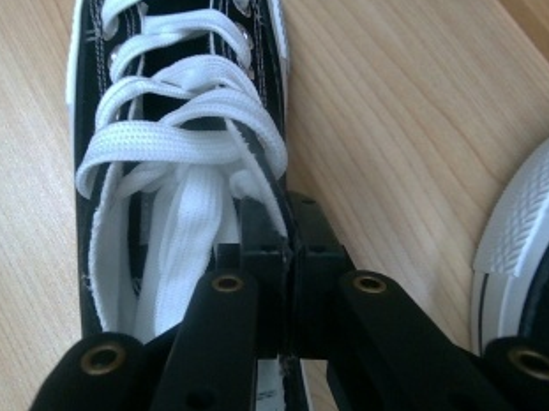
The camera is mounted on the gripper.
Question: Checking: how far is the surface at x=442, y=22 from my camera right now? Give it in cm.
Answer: Approximately 20.1cm.

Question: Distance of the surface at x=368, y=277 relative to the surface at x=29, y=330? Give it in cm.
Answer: Estimated: 14.7cm.

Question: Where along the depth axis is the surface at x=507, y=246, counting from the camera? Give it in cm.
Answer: Close to 15.9cm.

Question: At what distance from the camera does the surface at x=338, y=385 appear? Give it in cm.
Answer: 7.6cm or so.

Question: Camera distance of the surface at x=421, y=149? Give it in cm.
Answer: Looks like 18.7cm.

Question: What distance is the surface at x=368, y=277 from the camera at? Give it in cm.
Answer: I'd say 7.8cm.

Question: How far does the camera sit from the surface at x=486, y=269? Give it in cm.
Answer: 16.6cm, roughly.

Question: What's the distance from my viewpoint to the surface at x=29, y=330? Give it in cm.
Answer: Approximately 15.1cm.

